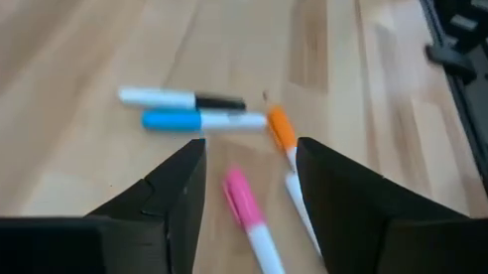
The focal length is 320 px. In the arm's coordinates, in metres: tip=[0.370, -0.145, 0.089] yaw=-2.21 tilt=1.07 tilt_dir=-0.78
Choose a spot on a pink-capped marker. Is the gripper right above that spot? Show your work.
Pink-capped marker: pixel (246, 212)
Spot straight below the gripper: (201, 240)
Offset right in the picture ≈ 0.024 m
Offset up in the picture ≈ 0.014 m
Picture right, in the arm's axes = (cos(yaw), sin(yaw)) = (cos(-2.21), sin(-2.21)) = (-0.597, -0.803)
Picture up, in the arm's axes = (-sin(yaw), cos(yaw)) = (0.803, -0.597)
Move = offset right × picture right + offset up × picture up = 0.024 × (-0.597, -0.803) + 0.014 × (0.803, -0.597) = (-0.003, -0.028) m
Goal = tip + move = (0.370, -0.145) + (-0.003, -0.028) = (0.367, -0.173) m
Distance to move = √((-0.003)² + (-0.028)²) = 0.028 m
Lined up (within 0.02 m)? 0.028 ≥ 0.02, so no
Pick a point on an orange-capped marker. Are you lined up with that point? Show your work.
Orange-capped marker: pixel (281, 128)
Spot straight below the gripper: (201, 240)
Offset right in the picture ≈ 0.053 m
Offset up in the picture ≈ 0.078 m
Picture right, in the arm's axes = (cos(yaw), sin(yaw)) = (cos(-2.21), sin(-2.21)) = (-0.597, -0.803)
Picture up, in the arm's axes = (-sin(yaw), cos(yaw)) = (0.803, -0.597)
Move = offset right × picture right + offset up × picture up = 0.053 × (-0.597, -0.803) + 0.078 × (0.803, -0.597) = (0.031, -0.089) m
Goal = tip + move = (0.370, -0.145) + (0.031, -0.089) = (0.401, -0.234) m
Distance to move = √(0.031² + (-0.089)²) = 0.094 m
Lined up (within 0.02 m)? 0.094 ≥ 0.02, so no
